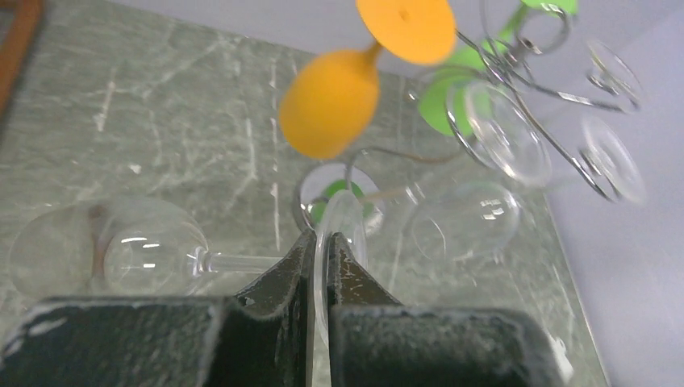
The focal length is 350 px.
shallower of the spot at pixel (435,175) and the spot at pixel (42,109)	The spot at pixel (42,109)
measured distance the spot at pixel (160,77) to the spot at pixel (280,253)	12.0 inches
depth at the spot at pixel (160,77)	19.5 inches
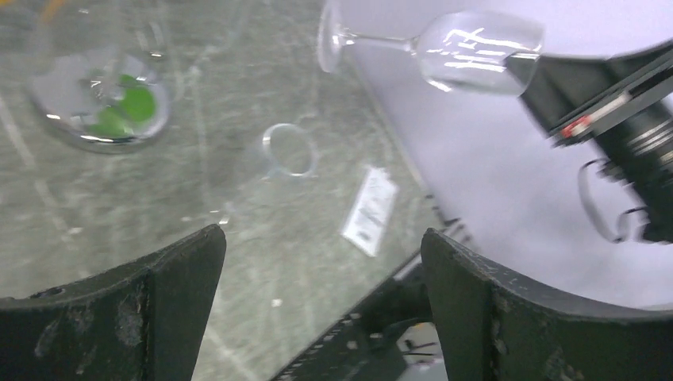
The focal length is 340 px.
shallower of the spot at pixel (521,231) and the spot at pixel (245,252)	The spot at pixel (245,252)
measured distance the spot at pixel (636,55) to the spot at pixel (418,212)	18.6 inches
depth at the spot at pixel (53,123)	14.5 inches
